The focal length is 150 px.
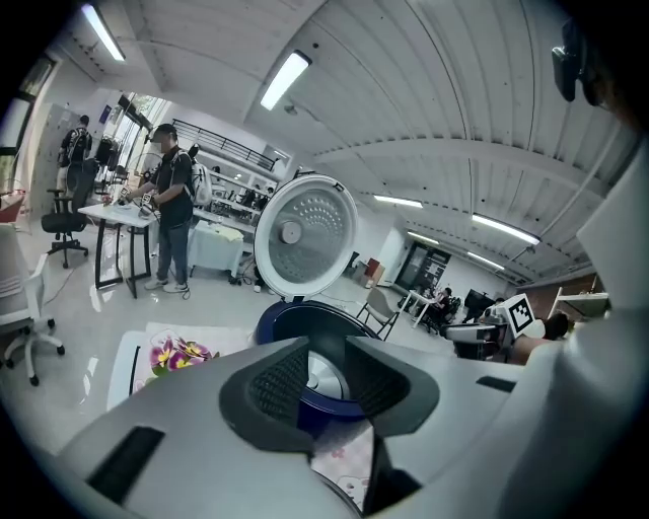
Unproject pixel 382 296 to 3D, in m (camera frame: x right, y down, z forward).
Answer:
(0.783, 0.439, 1.925)

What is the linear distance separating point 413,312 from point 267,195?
4.80 m

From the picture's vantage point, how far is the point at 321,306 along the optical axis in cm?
36.4

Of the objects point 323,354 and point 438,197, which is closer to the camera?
point 323,354

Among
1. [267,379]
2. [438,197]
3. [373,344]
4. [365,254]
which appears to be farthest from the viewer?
[365,254]

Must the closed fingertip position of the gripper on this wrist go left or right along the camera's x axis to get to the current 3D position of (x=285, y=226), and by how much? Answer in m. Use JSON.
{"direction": "left", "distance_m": 0.076}

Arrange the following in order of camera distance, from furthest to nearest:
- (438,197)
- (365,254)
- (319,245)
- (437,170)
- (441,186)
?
(365,254)
(438,197)
(441,186)
(437,170)
(319,245)

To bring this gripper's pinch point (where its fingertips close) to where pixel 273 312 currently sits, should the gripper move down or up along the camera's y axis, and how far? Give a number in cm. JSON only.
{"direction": "down", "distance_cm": 3.8}

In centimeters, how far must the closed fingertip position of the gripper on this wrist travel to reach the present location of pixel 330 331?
28.4

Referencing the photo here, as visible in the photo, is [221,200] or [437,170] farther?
[221,200]

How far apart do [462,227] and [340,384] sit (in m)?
4.72

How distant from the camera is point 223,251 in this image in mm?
1785

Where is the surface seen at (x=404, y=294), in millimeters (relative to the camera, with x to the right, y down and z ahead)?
(2724, 1057, 4789)

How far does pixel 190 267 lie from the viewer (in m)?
1.62

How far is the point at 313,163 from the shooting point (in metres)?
3.54

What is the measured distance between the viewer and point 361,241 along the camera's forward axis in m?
5.00

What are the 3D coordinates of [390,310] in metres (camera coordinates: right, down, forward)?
(0.857, 0.603, 1.814)

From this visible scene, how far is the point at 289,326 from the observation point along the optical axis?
0.31 metres

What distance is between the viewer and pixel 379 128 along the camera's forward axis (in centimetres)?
176.6

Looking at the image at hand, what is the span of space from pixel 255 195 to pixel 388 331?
3.44 meters

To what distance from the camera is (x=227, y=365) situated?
0.06 meters

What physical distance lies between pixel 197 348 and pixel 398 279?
221.88 inches

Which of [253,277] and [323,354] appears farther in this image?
[253,277]

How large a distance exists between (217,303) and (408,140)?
10.802 feet

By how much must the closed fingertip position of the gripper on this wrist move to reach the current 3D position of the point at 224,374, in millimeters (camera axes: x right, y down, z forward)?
(-53, -2, -55)

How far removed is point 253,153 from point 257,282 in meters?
3.21

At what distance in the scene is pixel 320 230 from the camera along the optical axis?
0.34 meters
